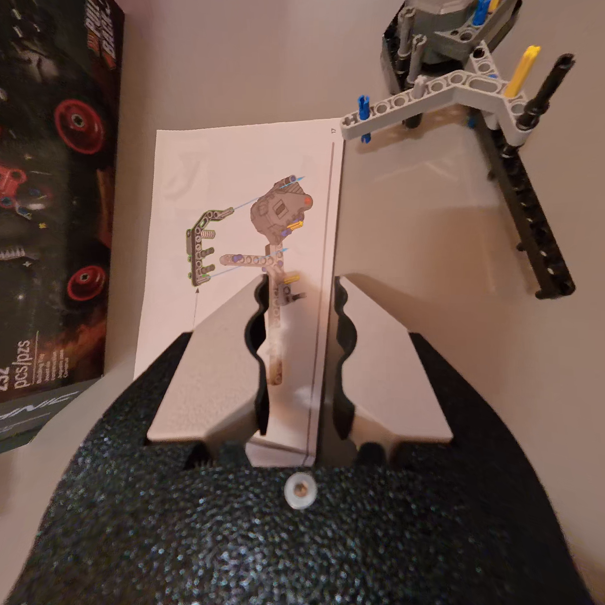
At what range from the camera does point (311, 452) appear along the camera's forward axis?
0.154m

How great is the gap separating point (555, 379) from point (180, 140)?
0.847 feet

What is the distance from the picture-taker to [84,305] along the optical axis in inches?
6.91

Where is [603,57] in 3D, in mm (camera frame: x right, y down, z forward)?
(146, -119, 132)

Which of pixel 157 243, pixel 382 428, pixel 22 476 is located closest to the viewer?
pixel 382 428

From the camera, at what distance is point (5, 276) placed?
5.36 inches

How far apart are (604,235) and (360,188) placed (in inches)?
4.72

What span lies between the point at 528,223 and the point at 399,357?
8.7cm

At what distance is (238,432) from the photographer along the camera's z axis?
6.8 cm

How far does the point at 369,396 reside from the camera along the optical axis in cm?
7.2

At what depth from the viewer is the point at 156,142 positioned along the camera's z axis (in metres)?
0.184

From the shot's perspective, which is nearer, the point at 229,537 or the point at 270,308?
the point at 229,537

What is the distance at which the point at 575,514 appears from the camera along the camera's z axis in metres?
0.128

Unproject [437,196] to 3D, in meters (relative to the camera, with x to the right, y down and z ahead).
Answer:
(0.073, -0.058, 0.147)

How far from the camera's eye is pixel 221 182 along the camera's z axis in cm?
17.4

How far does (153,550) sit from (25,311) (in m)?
0.166

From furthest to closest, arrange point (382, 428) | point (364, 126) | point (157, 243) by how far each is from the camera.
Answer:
point (157, 243), point (364, 126), point (382, 428)

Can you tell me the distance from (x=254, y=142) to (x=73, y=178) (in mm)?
113

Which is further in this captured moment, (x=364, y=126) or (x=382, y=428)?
(x=364, y=126)

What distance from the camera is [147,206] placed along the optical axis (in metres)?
0.188

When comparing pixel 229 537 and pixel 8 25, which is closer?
pixel 229 537

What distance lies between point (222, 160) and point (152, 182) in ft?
0.180

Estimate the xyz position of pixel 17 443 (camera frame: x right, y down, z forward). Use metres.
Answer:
(-0.207, 0.102, 0.193)
